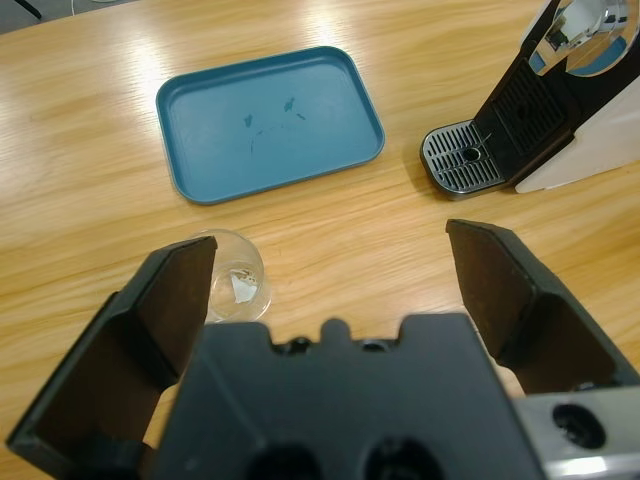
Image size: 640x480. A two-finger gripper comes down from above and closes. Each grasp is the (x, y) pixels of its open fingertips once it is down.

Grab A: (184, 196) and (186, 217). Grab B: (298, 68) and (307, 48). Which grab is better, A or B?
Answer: B

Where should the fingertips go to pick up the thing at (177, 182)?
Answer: [[288, 171], [296, 192]]

